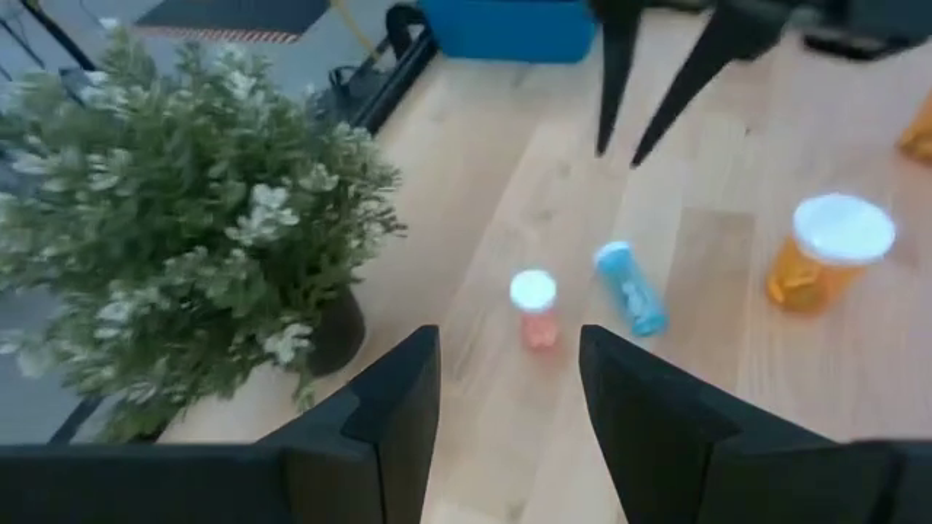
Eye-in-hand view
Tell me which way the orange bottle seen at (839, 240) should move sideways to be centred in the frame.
left
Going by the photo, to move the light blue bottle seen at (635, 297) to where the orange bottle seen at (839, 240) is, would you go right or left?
right
